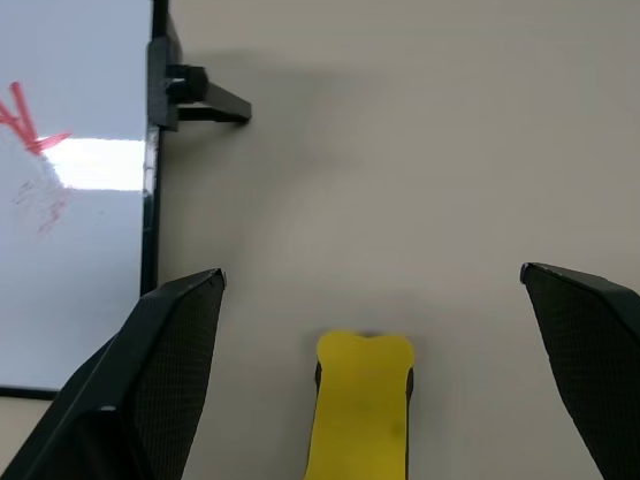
From the viewpoint of this photo, the surface at <260, 141> is 0.23 meters away.
Measured from the camera, the eraser @ <360, 423> is 0.16 meters away.
The surface at <359, 104> lies at roughly 0.23 meters from the camera.
Given the surface at <294, 424> and the surface at <631, 434>, the farther one from the lens is the surface at <294, 424>.
